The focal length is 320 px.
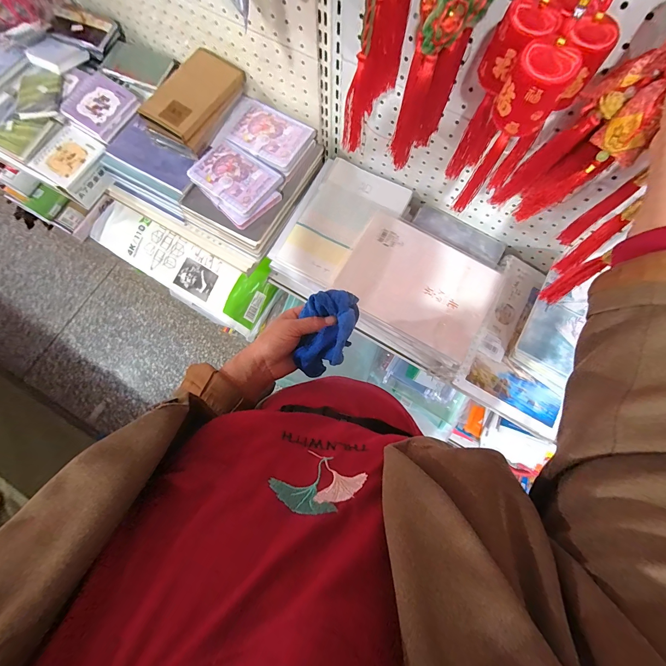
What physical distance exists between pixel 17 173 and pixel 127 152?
384 millimetres

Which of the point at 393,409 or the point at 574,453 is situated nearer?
the point at 574,453

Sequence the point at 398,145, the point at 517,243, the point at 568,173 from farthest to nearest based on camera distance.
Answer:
1. the point at 517,243
2. the point at 398,145
3. the point at 568,173

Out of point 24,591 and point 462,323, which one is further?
point 462,323

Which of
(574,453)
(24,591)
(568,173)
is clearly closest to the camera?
(24,591)

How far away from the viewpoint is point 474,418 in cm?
85.0

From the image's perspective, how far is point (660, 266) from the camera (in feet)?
0.782

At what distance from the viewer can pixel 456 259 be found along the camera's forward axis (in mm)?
565

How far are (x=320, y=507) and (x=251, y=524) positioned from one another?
47 mm

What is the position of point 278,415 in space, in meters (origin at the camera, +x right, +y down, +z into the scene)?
(-0.054, 0.081, 0.315)

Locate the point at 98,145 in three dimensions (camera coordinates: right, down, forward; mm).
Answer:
(-476, -380, 652)

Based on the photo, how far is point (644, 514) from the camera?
7.65 inches

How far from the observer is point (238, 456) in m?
0.256

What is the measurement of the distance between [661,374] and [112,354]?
170.1 cm

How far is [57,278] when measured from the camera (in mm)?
1507

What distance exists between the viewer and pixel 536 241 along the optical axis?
1.974ft

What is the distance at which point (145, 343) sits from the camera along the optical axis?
143.9cm

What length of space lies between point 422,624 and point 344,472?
110 mm

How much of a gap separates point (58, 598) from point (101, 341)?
1.557 m

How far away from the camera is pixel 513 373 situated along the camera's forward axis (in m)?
0.597

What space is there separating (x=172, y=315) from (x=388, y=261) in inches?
48.50

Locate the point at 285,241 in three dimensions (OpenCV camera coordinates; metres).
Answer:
(-0.094, -0.178, 0.630)

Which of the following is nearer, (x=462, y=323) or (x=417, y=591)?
(x=417, y=591)
